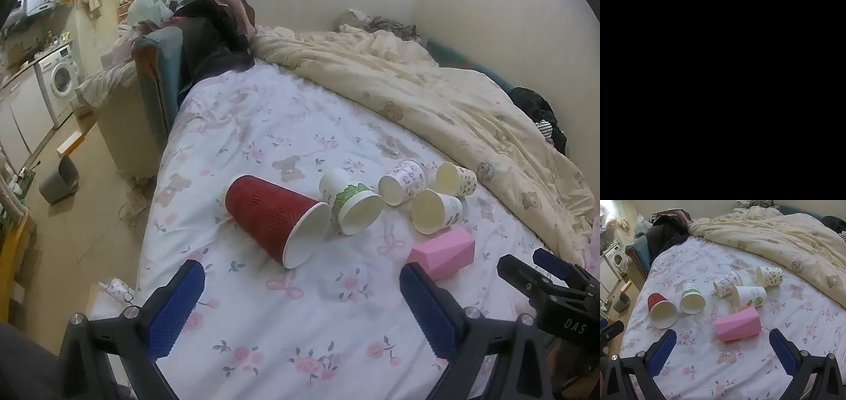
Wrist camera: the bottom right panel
Of the two, the red ribbed cup at [662, 310] and the cream bear-print duvet at [809, 246], the one nearest the camera is the red ribbed cup.
The camera's distance to the pink faceted cup at [737, 324] comes out to 22.8 cm.
The vector from the pink faceted cup at [737, 324] to the spot at [664, 343] has a length of 16.8 cm.
Going straight from the cream bear-print duvet at [809, 246] to the red ribbed cup at [662, 310] covers 67.1 cm.
The vector from the spot at [748, 332] to the spot at [773, 275] has a length of 17.7 cm.
Along the optical axis, the spot at [640, 265] is offset behind the spot at [735, 278] by 17.2 cm.
